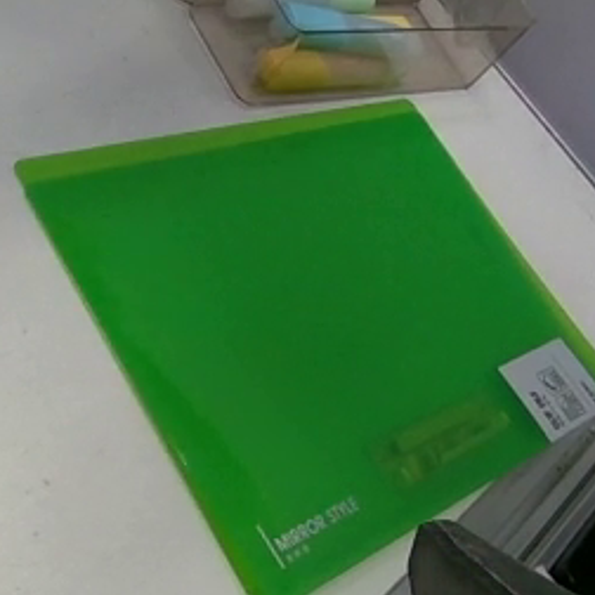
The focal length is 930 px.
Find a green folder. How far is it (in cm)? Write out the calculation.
Location: (308, 293)
Edge pixels: (215, 131), (445, 506)
Size in the image = sqrt((445 - 215)**2 + (506 - 131)**2) = 440 px
True size ~ 24.3 cm
Distance from the camera = focal length * true size / size in the image = 930 * 24.3 / 440 = 51.4 cm
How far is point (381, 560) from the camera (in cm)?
45.2
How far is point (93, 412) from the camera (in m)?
0.413
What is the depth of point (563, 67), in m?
0.733
